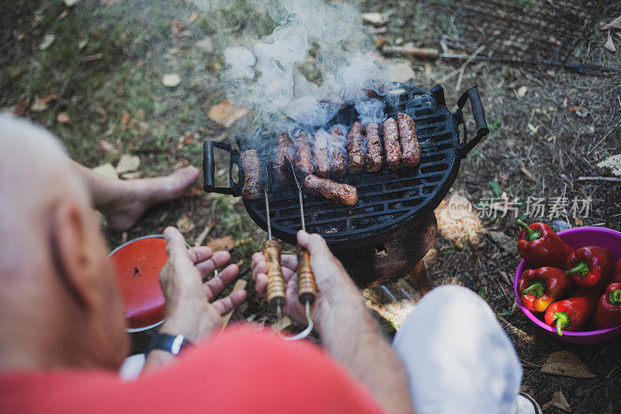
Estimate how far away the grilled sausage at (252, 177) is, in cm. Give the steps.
Edge pixels: (250, 149), (251, 199)
Real size: about 35.5 cm
Apparent size = sqrt((251 - 250)^2 + (199 - 149)^2) = 50 px
Focal length: about 380 px
Depth = focal length * real size / apparent size = 380 * 35.5 / 50 = 269.8 cm
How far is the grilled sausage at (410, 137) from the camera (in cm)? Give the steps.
Edge pixels: (405, 113), (412, 167)
Real size: about 37.5 cm
Apparent size = sqrt((412 - 405)^2 + (167 - 113)^2) = 54 px
Depth = focal length * real size / apparent size = 380 * 37.5 / 54 = 263.9 cm
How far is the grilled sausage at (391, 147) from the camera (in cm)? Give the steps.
Edge pixels: (388, 117), (394, 169)
Real size: about 36.2 cm
Apparent size = sqrt((394 - 388)^2 + (169 - 117)^2) = 52 px
Depth = focal length * real size / apparent size = 380 * 36.2 / 52 = 264.5 cm
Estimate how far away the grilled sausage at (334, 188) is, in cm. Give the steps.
Edge pixels: (304, 180), (358, 198)
Real size: about 37.2 cm
Apparent size = sqrt((358 - 304)^2 + (198 - 180)^2) = 57 px
Depth = focal length * real size / apparent size = 380 * 37.2 / 57 = 248.0 cm
